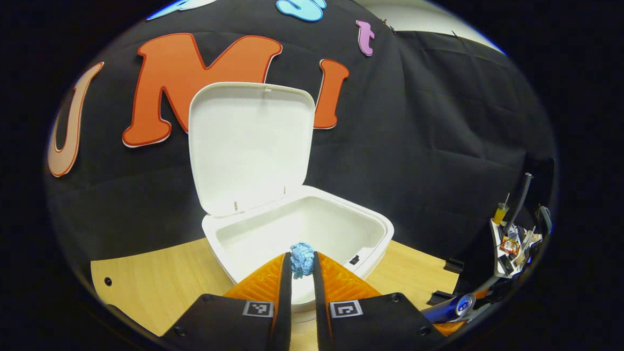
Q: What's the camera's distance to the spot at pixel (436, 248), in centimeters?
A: 64.6
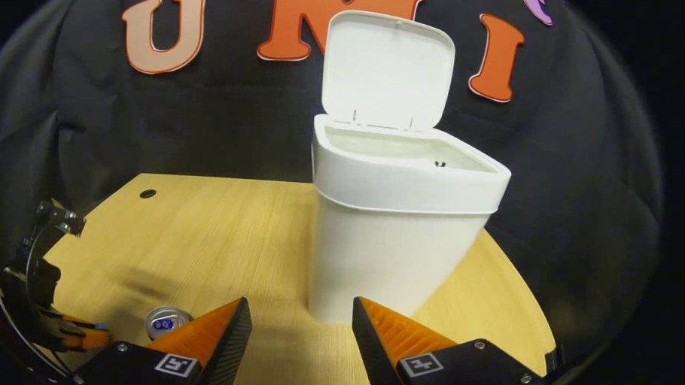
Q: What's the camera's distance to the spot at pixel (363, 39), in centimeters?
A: 26.3
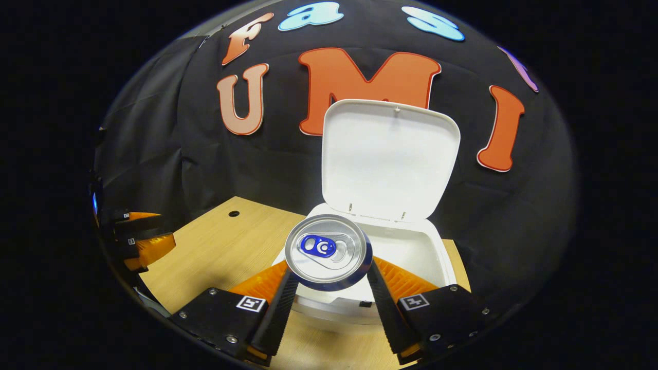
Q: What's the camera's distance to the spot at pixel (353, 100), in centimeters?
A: 17.9
